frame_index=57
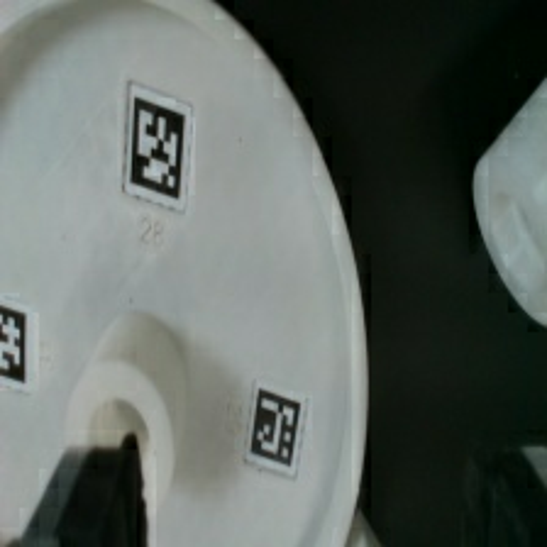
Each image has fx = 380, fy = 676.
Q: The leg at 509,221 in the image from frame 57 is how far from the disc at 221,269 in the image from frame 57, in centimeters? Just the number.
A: 11.6
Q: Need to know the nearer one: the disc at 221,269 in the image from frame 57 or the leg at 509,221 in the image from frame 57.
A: leg
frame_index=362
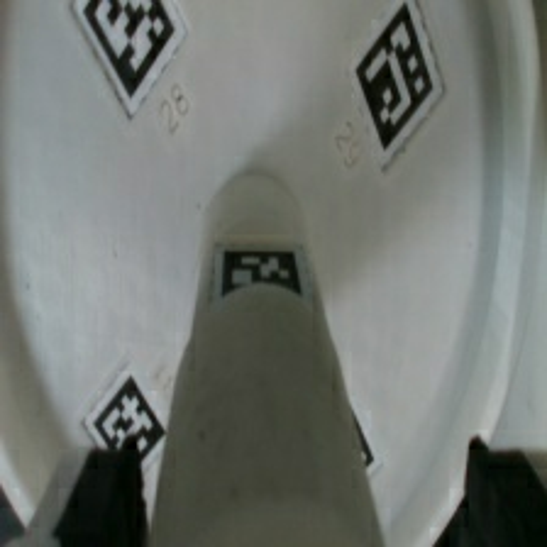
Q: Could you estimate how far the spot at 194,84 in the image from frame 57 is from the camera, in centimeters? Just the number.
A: 15.7
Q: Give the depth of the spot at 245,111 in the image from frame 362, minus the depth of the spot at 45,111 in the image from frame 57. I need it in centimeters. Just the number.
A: -2.4
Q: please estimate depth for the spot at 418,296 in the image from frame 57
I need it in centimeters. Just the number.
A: 17.8
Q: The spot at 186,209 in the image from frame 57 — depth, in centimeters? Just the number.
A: 16.7
